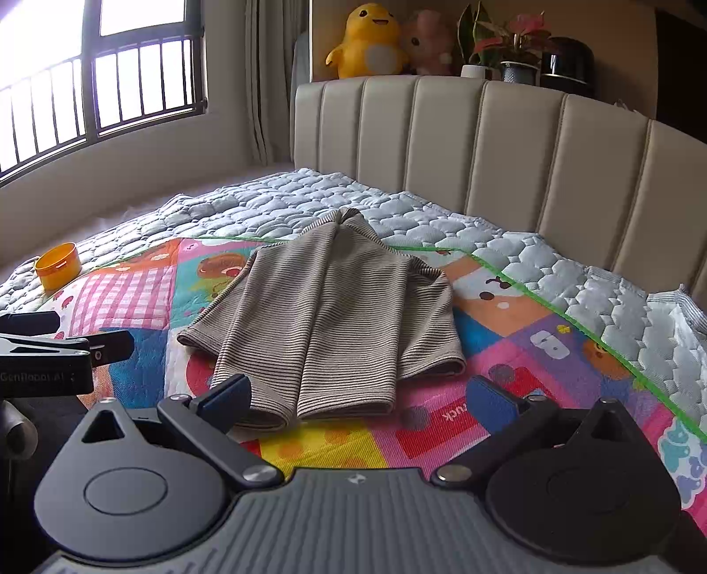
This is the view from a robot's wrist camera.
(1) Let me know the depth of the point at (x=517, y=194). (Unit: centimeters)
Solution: Approximately 62.1 cm.
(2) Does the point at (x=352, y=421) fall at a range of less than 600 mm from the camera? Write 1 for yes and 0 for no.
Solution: 1
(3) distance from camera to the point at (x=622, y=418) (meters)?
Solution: Approximately 0.065 m.
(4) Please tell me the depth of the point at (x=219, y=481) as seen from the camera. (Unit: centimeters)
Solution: Approximately 5.1 cm.
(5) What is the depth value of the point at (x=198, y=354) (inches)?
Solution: Approximately 14.3 in.
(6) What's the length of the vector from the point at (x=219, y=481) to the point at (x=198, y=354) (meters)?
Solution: Approximately 0.354 m.
